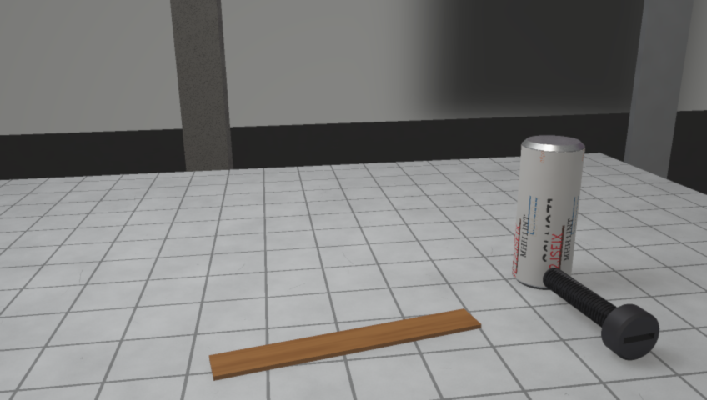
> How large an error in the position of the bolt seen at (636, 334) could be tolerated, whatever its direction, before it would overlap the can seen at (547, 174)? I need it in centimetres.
0.8
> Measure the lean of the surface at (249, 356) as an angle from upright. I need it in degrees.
90
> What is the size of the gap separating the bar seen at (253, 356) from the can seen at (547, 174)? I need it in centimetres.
7.9
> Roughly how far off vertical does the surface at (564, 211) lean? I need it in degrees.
0
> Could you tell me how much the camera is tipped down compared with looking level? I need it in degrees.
17
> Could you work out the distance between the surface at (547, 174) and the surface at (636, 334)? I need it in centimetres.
14.9
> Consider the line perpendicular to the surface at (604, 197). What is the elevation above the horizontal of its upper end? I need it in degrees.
90
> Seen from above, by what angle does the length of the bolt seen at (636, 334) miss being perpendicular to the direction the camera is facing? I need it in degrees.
75
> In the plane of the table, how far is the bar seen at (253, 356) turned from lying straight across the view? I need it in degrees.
19
